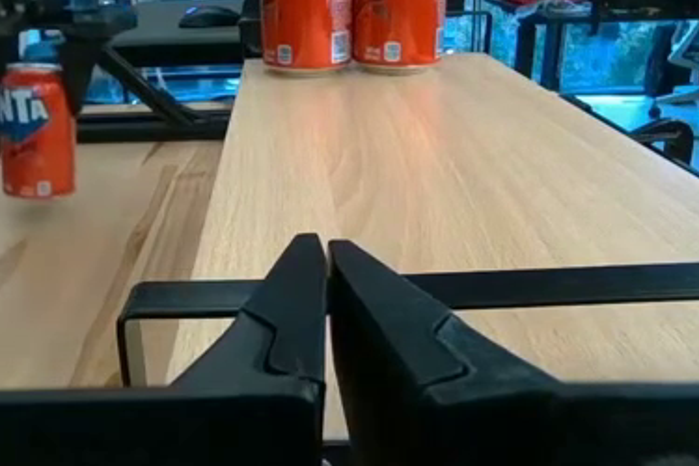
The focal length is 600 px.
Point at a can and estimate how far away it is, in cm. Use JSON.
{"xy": [36, 133], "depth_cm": 52.3}
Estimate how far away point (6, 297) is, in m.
0.442
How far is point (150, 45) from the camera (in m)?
1.166
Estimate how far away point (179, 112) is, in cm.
78.7
